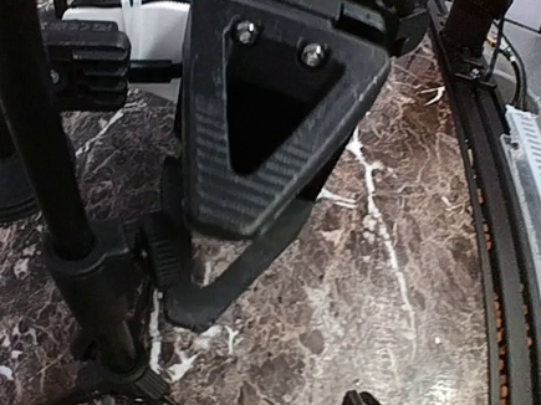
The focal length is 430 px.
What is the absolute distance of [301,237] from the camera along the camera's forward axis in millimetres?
307

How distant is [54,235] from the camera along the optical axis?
0.314 ft

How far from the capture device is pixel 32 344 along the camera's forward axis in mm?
224

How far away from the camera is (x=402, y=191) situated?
13.82 inches

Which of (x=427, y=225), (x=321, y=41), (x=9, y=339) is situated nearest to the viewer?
(x=321, y=41)

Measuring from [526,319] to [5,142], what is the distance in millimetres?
430

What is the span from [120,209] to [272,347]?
0.15 m

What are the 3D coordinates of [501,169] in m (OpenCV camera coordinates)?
(0.238, -0.032, 0.395)

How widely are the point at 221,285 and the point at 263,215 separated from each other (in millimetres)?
57

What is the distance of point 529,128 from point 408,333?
1.092ft

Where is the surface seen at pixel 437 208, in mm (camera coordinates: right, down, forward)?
(142, 5, 346)

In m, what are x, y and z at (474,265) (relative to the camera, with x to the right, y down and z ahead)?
(0.163, 0.050, 0.312)

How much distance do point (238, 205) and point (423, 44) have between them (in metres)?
0.54

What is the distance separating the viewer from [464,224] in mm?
338

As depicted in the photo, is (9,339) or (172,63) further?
(9,339)

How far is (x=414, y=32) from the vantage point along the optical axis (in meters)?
0.25

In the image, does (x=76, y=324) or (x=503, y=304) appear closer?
(x=76, y=324)

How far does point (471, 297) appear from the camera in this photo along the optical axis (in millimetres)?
293

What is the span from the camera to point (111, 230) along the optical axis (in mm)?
111

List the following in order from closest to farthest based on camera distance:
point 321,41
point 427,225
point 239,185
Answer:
1. point 239,185
2. point 321,41
3. point 427,225

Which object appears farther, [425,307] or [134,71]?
[425,307]

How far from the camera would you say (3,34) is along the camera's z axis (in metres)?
0.06

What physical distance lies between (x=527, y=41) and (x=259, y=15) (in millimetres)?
736
